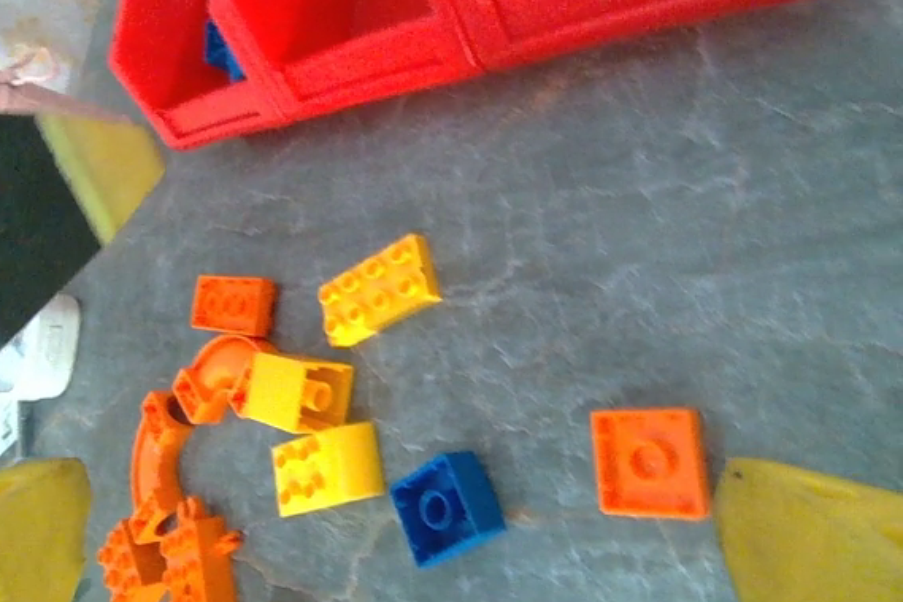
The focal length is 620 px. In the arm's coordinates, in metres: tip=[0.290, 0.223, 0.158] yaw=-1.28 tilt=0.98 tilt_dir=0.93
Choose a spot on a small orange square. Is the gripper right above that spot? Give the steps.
Small orange square: pixel (646, 450)
Spot straight below the gripper: (689, 460)
Gap right in the image ≈ -0.014 m
Gap up in the image ≈ 0.003 m
Image right, in the arm's axes = (cos(yaw), sin(yaw)) = (cos(-1.28), sin(-1.28)) = (0.287, -0.958)
Image up, in the arm's axes = (-sin(yaw), cos(yaw)) = (0.958, 0.287)
Move = gap right × image right + gap up × image up = -0.014 × (0.287, -0.958) + 0.003 × (0.958, 0.287) = (-0.001, 0.014) m
Target = tip + move = (0.290, 0.223) + (-0.001, 0.014) = (0.289, 0.237) m
Distance to move = √((-0.001)² + 0.014²) = 0.014 m
Lined up (within 0.02 m)? 0.014 < 0.02, so yes
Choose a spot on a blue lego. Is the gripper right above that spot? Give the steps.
Blue lego: pixel (446, 502)
Spot straight below the gripper: (689, 460)
Gap right in the image ≈ -0.084 m
Gap up in the image ≈ -0.017 m
Image right, in the arm's axes = (cos(yaw), sin(yaw)) = (cos(-1.28), sin(-1.28)) = (0.287, -0.958)
Image up, in the arm's axes = (-sin(yaw), cos(yaw)) = (0.958, 0.287)
Move = gap right × image right + gap up × image up = -0.084 × (0.287, -0.958) + (-0.017) × (0.958, 0.287) = (-0.040, 0.076) m
Target = tip + move = (0.290, 0.223) + (-0.040, 0.076) = (0.250, 0.299) m
Distance to move = √((-0.040)² + 0.076²) = 0.086 m
Lined up (within 0.02 m)? 0.086 ≥ 0.02, so no
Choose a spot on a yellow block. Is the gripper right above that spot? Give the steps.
Yellow block: pixel (329, 467)
Spot straight below the gripper: (689, 460)
Gap right in the image ≈ -0.151 m
Gap up in the image ≈ -0.007 m
Image right, in the arm's axes = (cos(yaw), sin(yaw)) = (cos(-1.28), sin(-1.28)) = (0.287, -0.958)
Image up, in the arm's axes = (-sin(yaw), cos(yaw)) = (0.958, 0.287)
Move = gap right × image right + gap up × image up = -0.151 × (0.287, -0.958) + (-0.007) × (0.958, 0.287) = (-0.050, 0.143) m
Target = tip + move = (0.290, 0.223) + (-0.050, 0.143) = (0.240, 0.366) m
Distance to move = √((-0.050)² + 0.143²) = 0.151 m
Lined up (within 0.02 m)? 0.151 ≥ 0.02, so no
